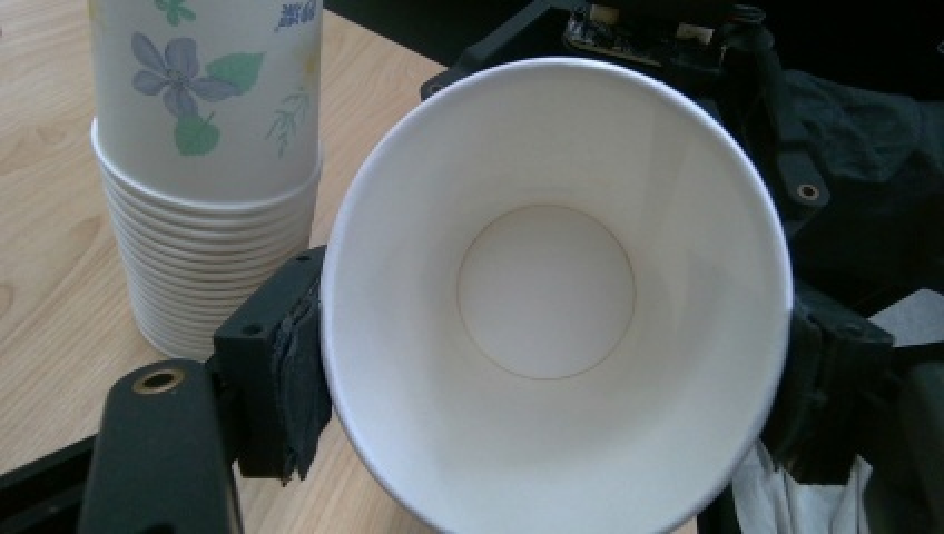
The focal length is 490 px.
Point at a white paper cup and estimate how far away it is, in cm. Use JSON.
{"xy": [559, 292], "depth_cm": 12.6}
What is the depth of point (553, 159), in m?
0.10
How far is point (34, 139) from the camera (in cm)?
26.5
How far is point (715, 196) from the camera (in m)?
0.08
